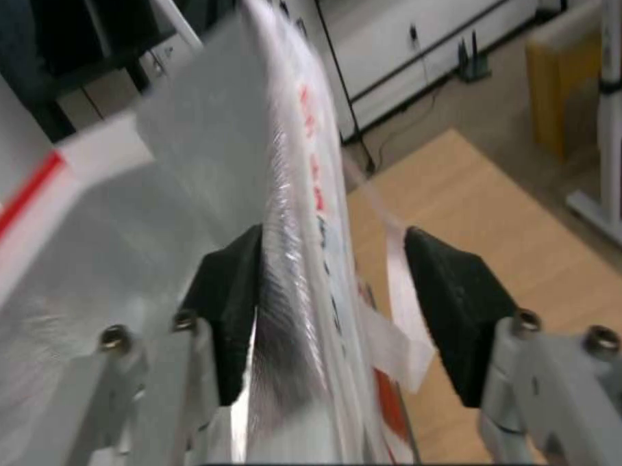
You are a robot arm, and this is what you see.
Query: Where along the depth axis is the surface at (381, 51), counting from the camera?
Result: about 256.7 centimeters
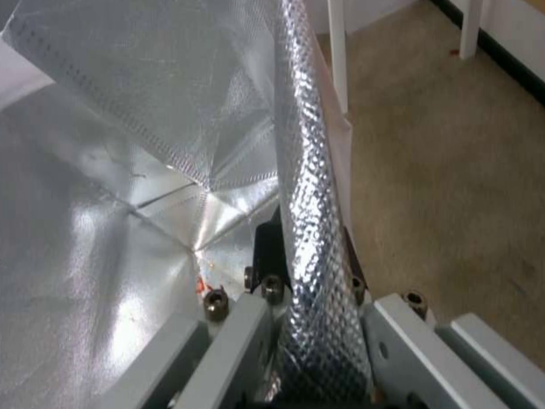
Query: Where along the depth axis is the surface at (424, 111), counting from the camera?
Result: about 104.8 centimeters
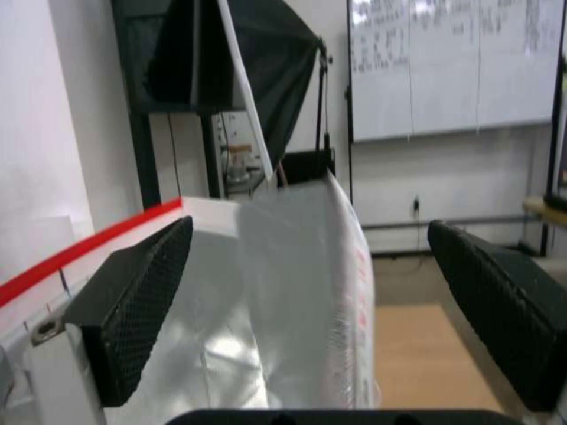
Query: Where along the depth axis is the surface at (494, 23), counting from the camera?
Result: about 200.4 centimeters
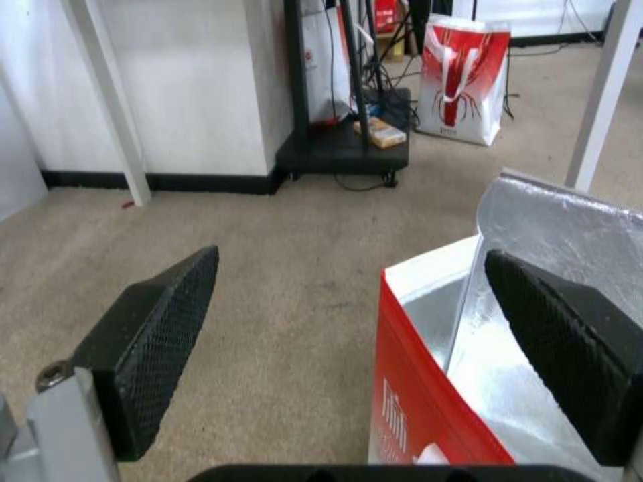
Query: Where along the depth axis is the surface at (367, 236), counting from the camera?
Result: about 80.7 centimeters
